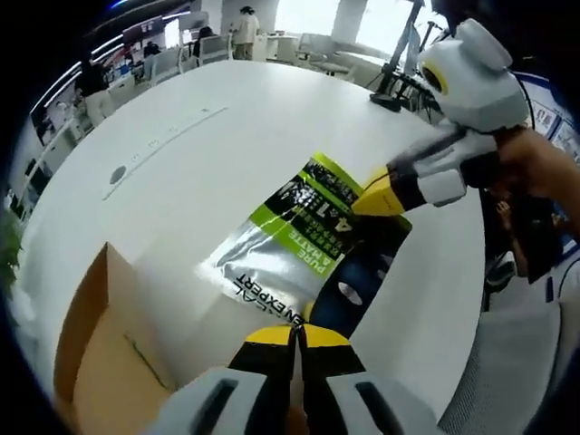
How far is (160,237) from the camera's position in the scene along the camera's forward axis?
16.8cm

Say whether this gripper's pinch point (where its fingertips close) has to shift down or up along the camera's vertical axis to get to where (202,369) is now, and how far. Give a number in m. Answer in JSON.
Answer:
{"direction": "down", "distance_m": 0.064}

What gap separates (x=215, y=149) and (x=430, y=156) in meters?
0.26

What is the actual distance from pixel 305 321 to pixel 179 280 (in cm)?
12.2

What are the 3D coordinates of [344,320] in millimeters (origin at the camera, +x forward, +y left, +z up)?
(132, -35, -63)

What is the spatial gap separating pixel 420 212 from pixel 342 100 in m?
0.34

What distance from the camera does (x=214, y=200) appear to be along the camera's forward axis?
19.6 cm

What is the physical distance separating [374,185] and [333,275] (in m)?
0.08

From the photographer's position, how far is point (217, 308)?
0.483ft

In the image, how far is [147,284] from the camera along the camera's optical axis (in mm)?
144

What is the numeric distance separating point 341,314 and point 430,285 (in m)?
0.13

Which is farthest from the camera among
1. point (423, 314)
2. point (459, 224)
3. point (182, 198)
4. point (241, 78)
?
point (241, 78)

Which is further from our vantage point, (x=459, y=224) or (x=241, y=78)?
(x=241, y=78)

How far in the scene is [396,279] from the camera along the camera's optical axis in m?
0.18

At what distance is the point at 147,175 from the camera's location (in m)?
0.20

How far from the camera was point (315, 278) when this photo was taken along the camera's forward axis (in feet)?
0.45

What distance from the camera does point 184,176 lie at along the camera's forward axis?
0.21 metres

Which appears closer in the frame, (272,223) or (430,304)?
(272,223)

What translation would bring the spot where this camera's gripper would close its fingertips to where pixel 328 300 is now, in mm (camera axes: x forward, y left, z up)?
(10, -24, 4)

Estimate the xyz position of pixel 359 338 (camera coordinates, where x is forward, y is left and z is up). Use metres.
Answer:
(0.149, -0.054, -0.092)

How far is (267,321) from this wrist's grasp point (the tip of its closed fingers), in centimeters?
3.9

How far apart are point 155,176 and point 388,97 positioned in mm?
593

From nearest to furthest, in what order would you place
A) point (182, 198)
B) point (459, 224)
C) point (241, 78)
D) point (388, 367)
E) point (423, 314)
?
point (388, 367), point (423, 314), point (182, 198), point (459, 224), point (241, 78)

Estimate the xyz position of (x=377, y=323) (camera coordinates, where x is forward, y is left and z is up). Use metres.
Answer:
(0.156, -0.074, -0.082)

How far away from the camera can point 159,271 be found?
153 mm

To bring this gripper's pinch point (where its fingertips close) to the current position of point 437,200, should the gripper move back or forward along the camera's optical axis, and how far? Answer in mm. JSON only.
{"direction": "back", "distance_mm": 26}

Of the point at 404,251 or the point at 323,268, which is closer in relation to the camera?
the point at 323,268
